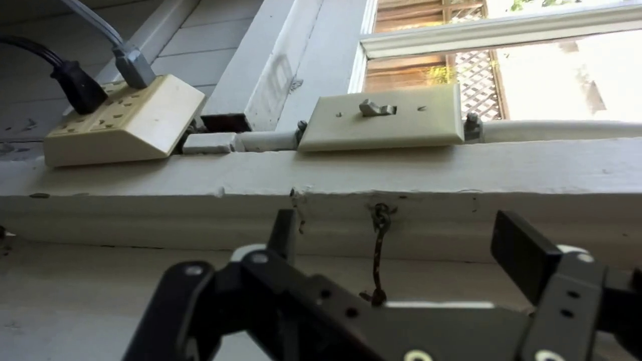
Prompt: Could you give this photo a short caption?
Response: Gripper below a white ledge by a window

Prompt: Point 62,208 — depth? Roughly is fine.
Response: Approximately 0.31 m.

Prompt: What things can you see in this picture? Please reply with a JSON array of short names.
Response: ["power outlet box", "black plug", "grey plug", "toggle switch", "white wooden ledge", "window", "lattice", "hook", "black gripper"]

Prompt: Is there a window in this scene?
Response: Yes, at the upper right

